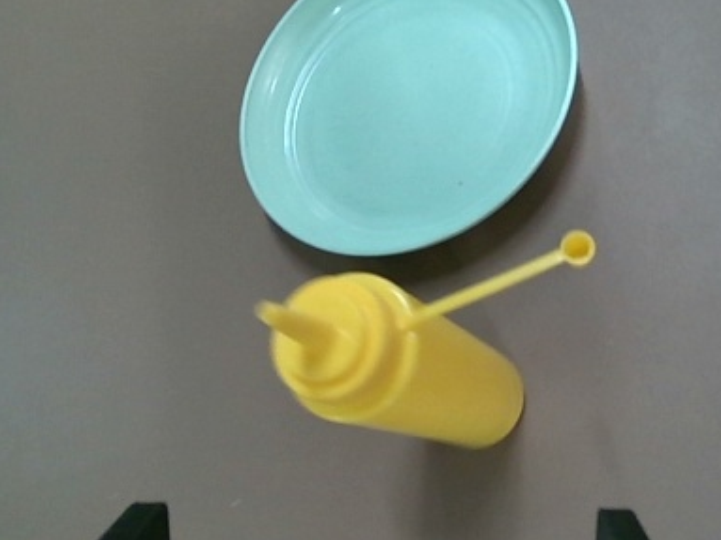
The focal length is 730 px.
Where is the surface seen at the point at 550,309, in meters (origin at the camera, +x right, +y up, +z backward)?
(0.091, -0.019, -0.342)

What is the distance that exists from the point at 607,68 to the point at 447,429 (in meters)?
0.211

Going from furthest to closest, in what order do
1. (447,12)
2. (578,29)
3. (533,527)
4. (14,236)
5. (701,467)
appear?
(14,236), (447,12), (578,29), (533,527), (701,467)

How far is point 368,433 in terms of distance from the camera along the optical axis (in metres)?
0.365

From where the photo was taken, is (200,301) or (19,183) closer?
(200,301)

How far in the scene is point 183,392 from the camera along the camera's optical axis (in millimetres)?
423

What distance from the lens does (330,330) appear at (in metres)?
0.215

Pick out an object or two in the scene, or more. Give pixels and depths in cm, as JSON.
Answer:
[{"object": "mint-green plate", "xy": [409, 89], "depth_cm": 41.3}, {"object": "yellow squeeze bottle", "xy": [398, 373], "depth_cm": 22.0}]

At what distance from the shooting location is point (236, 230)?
445mm

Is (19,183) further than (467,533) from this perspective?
Yes

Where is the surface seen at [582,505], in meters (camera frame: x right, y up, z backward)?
(0.096, -0.102, -0.308)

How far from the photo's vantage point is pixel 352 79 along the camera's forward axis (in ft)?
1.420

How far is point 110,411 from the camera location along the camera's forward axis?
0.443m

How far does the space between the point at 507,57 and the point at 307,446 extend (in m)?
0.233

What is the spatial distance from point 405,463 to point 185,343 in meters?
0.156

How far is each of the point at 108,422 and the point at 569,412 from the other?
0.880ft

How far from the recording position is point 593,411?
318mm

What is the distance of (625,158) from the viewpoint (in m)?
0.348
